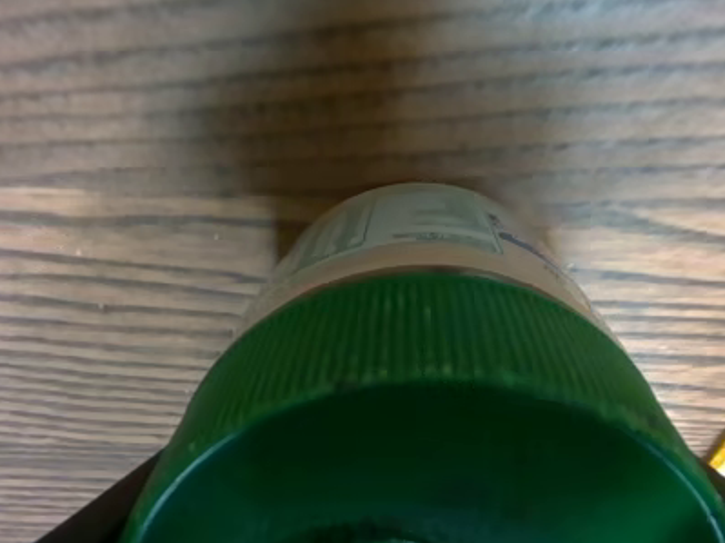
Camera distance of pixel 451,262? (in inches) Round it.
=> Approximately 3 inches.
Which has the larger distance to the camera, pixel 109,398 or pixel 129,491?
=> Pixel 109,398.
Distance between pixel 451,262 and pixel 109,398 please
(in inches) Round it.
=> Approximately 5 inches.
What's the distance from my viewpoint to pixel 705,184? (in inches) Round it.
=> Approximately 5 inches.
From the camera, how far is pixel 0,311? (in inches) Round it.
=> Approximately 6 inches.
